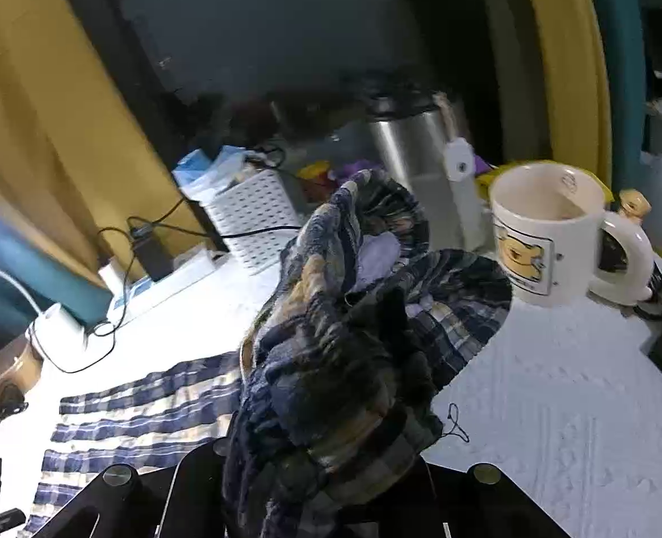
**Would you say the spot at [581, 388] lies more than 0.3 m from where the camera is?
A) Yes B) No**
B) No

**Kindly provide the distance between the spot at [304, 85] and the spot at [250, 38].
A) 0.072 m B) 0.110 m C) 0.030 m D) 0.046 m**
B) 0.110 m

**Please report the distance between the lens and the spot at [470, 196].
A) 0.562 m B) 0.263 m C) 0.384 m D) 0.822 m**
B) 0.263 m

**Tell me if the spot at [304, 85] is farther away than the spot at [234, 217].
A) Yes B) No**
A) Yes

